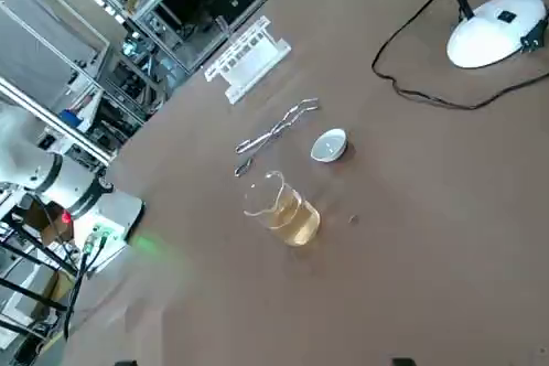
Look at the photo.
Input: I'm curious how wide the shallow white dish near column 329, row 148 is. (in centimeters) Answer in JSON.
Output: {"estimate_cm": 6.5}
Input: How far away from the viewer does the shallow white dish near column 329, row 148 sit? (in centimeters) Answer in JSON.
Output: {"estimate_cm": 71.7}
